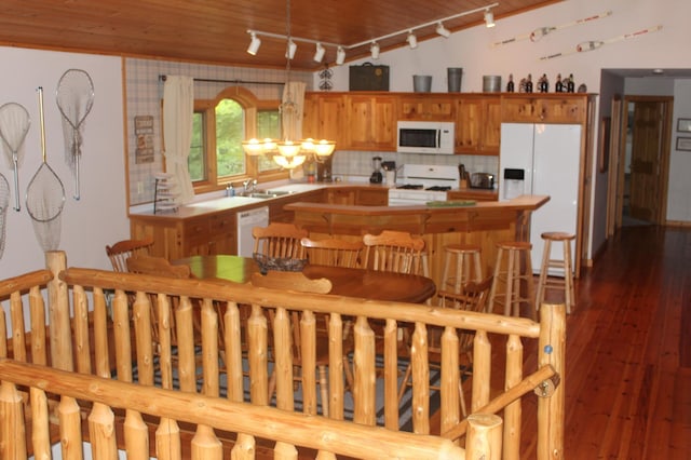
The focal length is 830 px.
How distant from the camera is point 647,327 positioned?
739 cm

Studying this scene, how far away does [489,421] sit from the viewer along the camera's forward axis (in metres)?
2.01

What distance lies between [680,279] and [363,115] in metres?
4.33

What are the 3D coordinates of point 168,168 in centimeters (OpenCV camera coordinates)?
(-175, -61, 821)

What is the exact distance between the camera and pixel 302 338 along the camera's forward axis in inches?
142

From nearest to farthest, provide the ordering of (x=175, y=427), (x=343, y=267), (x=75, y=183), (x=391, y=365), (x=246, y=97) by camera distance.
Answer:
(x=175, y=427) < (x=391, y=365) < (x=343, y=267) < (x=75, y=183) < (x=246, y=97)

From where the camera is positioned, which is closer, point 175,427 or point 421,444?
point 421,444

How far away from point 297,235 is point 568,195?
4.35 meters

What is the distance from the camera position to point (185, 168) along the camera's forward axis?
8.38 m

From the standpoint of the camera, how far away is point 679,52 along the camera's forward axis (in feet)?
31.0

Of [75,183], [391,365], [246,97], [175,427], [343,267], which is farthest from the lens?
[246,97]

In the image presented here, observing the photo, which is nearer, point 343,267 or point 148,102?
point 343,267

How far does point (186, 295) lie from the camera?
12.3ft

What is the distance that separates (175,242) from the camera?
7.54 metres

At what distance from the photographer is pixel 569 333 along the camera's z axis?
7.18 m

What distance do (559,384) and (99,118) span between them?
17.6 ft

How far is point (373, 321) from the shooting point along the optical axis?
5434 mm

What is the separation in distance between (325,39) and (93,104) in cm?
303

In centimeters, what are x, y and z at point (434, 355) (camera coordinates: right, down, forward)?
(55, 78, 514)

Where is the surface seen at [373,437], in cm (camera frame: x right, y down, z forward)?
(7, 54, 213)

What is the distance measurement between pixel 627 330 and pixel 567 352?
3.09 feet

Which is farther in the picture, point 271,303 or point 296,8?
point 296,8

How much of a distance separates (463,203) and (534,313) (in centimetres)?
118
